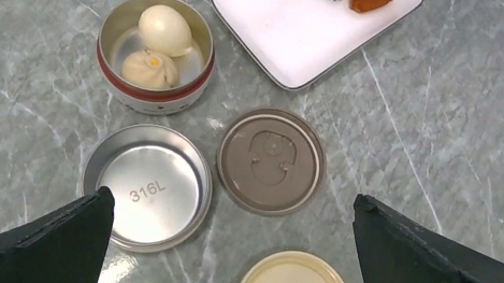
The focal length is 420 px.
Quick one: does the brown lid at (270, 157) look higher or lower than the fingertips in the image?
higher

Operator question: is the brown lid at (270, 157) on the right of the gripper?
yes

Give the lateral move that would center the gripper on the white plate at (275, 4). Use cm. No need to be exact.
right 3

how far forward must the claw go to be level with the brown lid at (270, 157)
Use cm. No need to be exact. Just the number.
20

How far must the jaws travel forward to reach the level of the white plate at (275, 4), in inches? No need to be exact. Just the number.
15

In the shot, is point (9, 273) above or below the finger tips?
below

